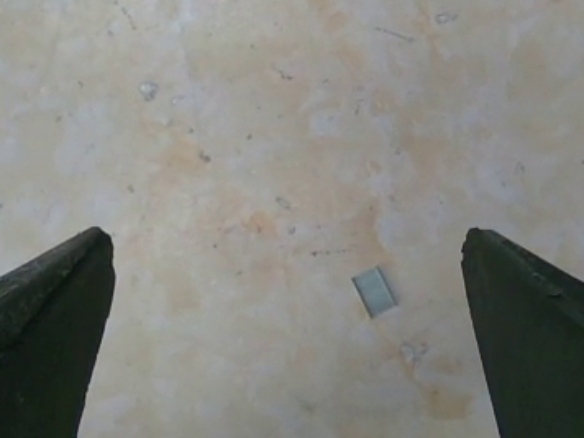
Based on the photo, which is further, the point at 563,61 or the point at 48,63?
the point at 48,63

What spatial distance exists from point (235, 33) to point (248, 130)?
48 mm

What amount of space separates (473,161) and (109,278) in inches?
7.52

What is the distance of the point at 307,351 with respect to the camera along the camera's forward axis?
0.952 feet

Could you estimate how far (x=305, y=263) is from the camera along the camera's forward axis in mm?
293

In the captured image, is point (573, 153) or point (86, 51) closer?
point (573, 153)

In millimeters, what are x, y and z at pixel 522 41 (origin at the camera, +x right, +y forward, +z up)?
(108, 292, 83)

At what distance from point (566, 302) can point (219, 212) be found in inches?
8.41

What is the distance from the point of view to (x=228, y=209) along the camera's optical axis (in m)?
0.298

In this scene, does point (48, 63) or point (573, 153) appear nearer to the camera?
point (573, 153)

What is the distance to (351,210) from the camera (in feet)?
0.962

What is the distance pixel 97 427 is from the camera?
296 mm

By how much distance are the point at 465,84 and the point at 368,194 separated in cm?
6.9

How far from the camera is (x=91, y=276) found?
0.449 feet

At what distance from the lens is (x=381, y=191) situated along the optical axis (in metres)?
0.293

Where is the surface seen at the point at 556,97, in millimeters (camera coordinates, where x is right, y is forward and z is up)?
(122, 288, 56)

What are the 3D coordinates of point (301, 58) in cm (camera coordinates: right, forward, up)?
(0.4, 30.1, 7.6)

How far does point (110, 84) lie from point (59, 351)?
0.700ft

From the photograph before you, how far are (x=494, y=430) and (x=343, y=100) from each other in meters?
0.159

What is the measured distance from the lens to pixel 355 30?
0.983 ft

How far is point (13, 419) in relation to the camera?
0.102m
